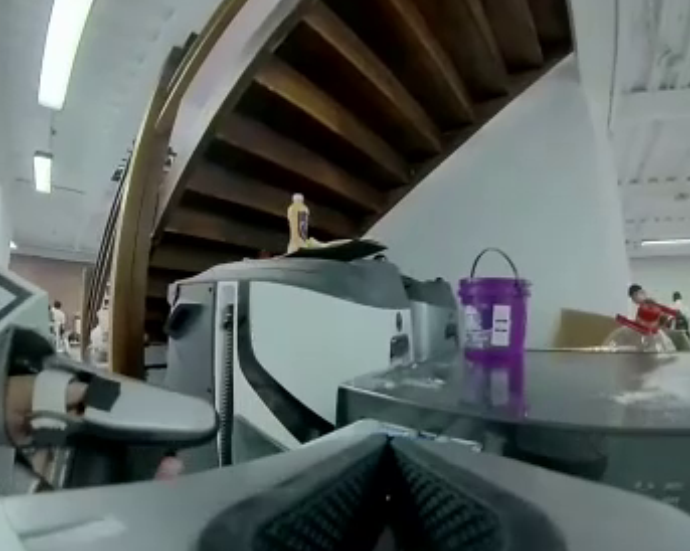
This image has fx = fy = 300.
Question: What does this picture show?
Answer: A robot gripper's view of an indoor space with a purple bucket on a dark glossy table, a grey and white machine with a bottle on top, and a wooden staircase overhead.

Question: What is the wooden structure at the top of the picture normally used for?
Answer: Walking between floors

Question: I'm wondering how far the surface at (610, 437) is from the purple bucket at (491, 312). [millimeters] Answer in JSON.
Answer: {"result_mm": 420}

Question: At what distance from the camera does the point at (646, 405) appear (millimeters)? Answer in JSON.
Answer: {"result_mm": 201}

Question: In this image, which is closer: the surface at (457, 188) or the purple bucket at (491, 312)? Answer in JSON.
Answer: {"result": "purple bucket at (491, 312)"}

